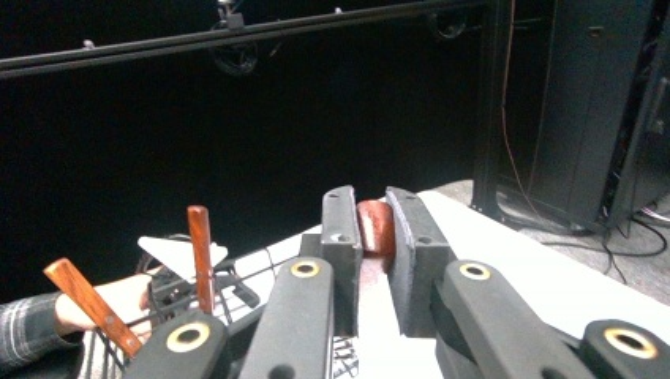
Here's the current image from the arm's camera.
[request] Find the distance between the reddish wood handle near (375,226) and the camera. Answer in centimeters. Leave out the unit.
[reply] 10
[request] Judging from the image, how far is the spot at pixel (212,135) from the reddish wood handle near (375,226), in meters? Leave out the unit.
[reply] 1.00
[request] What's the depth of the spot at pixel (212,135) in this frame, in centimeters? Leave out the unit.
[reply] 101
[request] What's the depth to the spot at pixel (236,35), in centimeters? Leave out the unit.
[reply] 85
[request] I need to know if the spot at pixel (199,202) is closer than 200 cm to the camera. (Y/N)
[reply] Y.
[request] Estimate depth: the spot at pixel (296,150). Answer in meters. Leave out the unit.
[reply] 1.16
